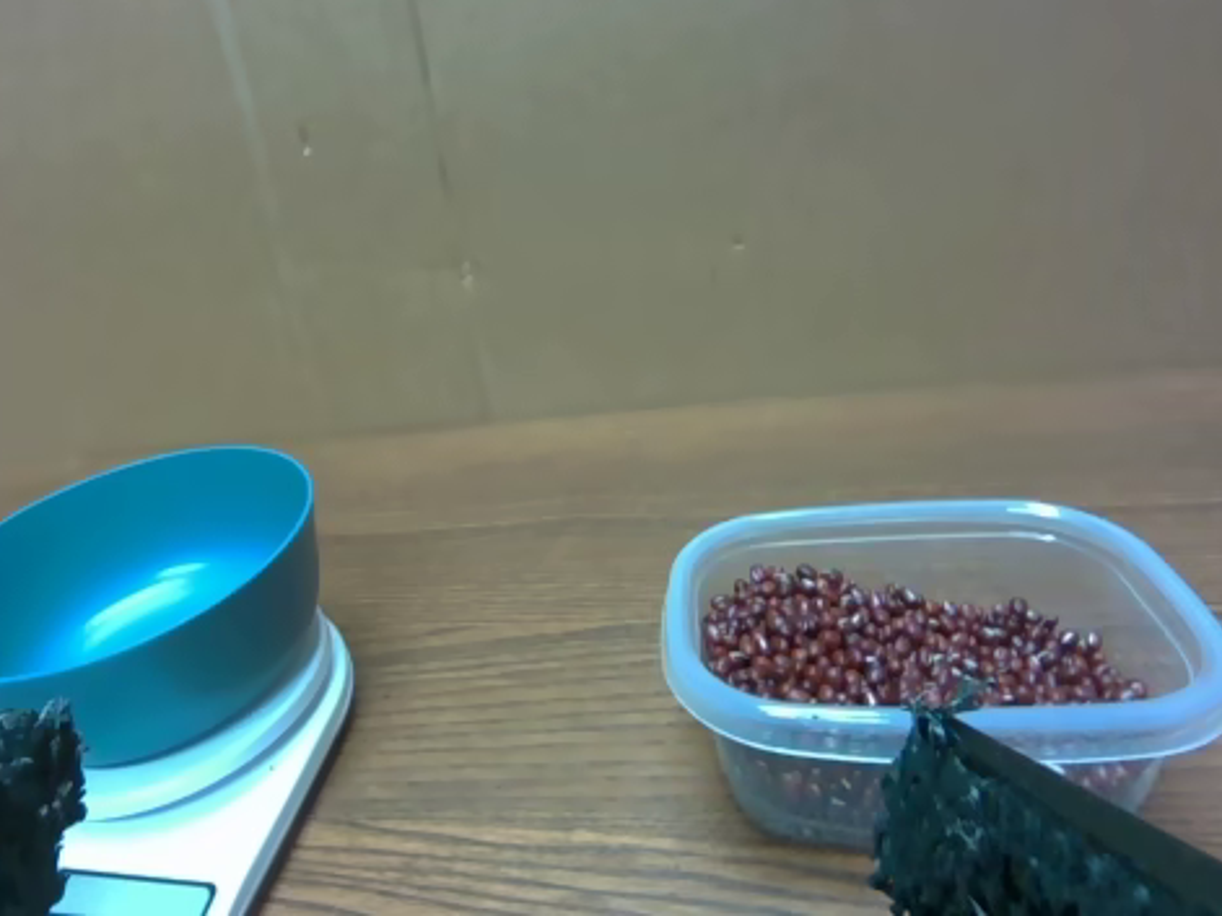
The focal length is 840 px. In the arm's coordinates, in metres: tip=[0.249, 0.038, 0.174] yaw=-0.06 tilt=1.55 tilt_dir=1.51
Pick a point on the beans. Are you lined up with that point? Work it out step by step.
Beans: pixel (891, 642)
Spot straight below the gripper: below the picture
Offset right in the picture ≈ 0.119 m
Offset up in the picture ≈ 0.170 m
Picture right, in the arm's axes = (cos(yaw), sin(yaw)) = (cos(-0.06), sin(-0.06)) = (0.998, -0.060)
Picture up, in the arm's axes = (-sin(yaw), cos(yaw)) = (0.060, 0.998)
Move = offset right × picture right + offset up × picture up = 0.119 × (0.998, -0.060) + 0.170 × (0.060, 0.998) = (0.129, 0.163) m
Goal = tip + move = (0.249, 0.038) + (0.129, 0.163) = (0.378, 0.201) m
Length of the move = √(0.129² + 0.163²) = 0.208 m
Lined up (within 0.02 m)? 0.208 ≥ 0.02, so no
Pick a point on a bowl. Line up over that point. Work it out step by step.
Bowl: pixel (115, 605)
Spot straight below the gripper: below the picture
Offset right in the picture ≈ -0.214 m
Offset up in the picture ≈ 0.265 m
Picture right, in the arm's axes = (cos(yaw), sin(yaw)) = (cos(-0.06), sin(-0.06)) = (0.998, -0.060)
Picture up, in the arm's axes = (-sin(yaw), cos(yaw)) = (0.060, 0.998)
Move = offset right × picture right + offset up × picture up = -0.214 × (0.998, -0.060) + 0.265 × (0.060, 0.998) = (-0.198, 0.277) m
Goal = tip + move = (0.249, 0.038) + (-0.198, 0.277) = (0.051, 0.315) m
Length of the move = √((-0.198)² + 0.277²) = 0.340 m
Lined up to begin with (within 0.02 m)? 0.340 ≥ 0.02, so no
